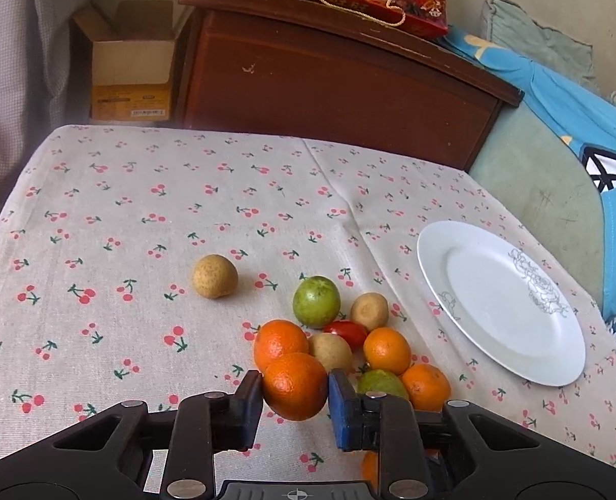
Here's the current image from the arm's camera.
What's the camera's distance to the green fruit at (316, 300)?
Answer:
It's roughly 0.221m from the lens.
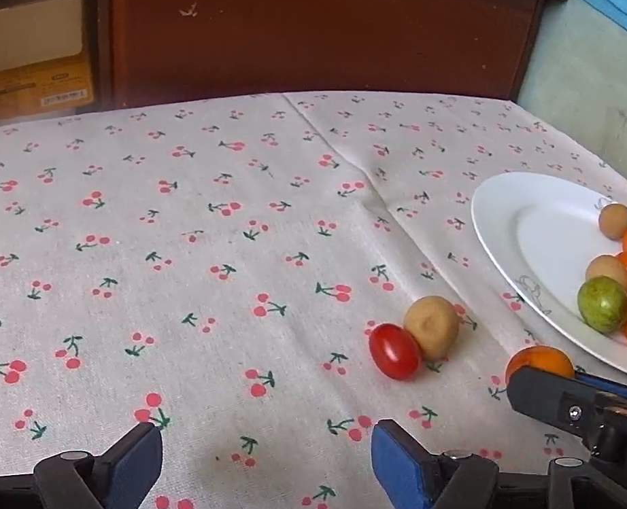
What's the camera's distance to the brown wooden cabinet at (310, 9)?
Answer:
It's roughly 0.408m from the lens.
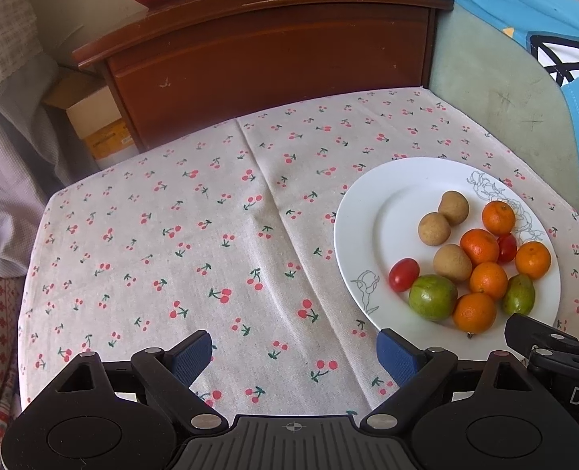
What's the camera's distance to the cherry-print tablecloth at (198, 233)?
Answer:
It's roughly 0.252m from the lens.
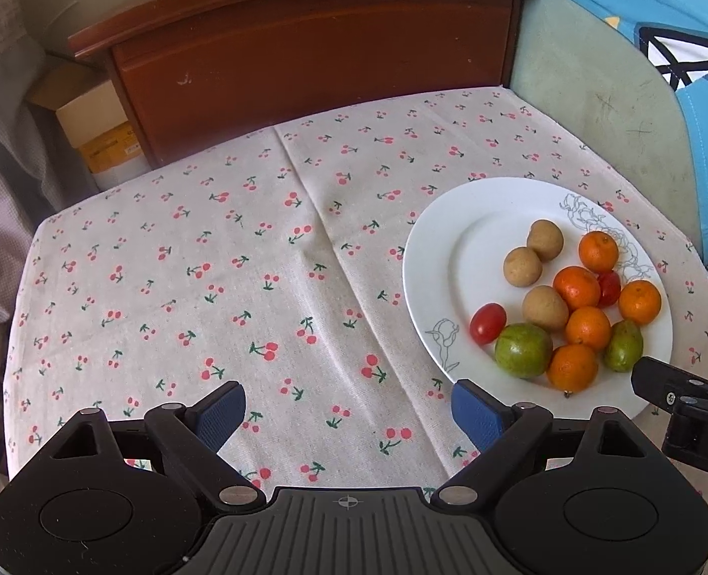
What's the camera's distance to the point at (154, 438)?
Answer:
It's roughly 0.078m from the lens.
